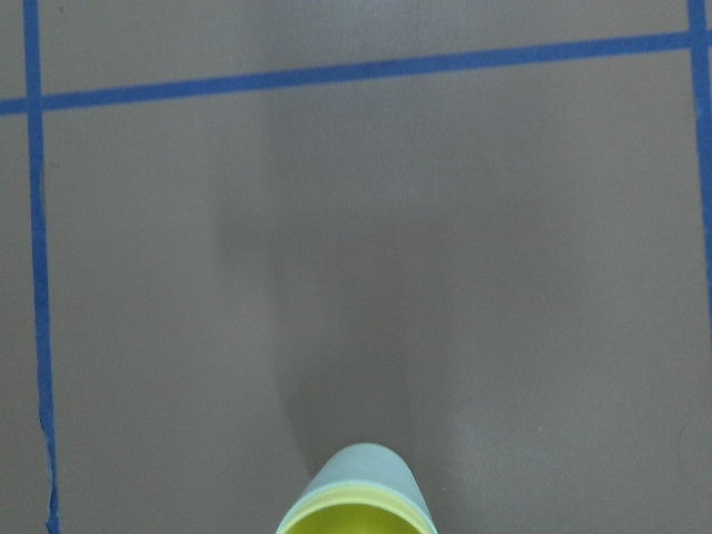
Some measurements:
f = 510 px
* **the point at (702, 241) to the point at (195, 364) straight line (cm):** 32.0
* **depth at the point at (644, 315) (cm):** 30.6
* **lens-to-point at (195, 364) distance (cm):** 32.6
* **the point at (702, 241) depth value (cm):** 30.7
